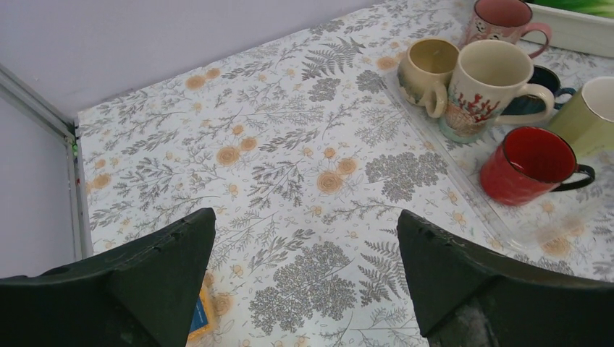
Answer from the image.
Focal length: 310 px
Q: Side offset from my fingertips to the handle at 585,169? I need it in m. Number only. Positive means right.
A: +0.354
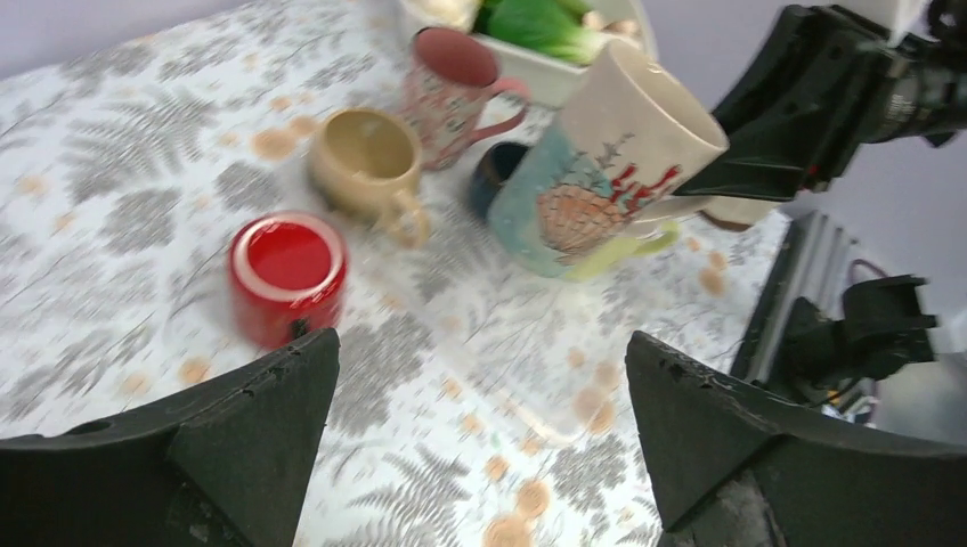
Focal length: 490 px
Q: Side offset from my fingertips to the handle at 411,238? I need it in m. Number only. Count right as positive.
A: -0.064
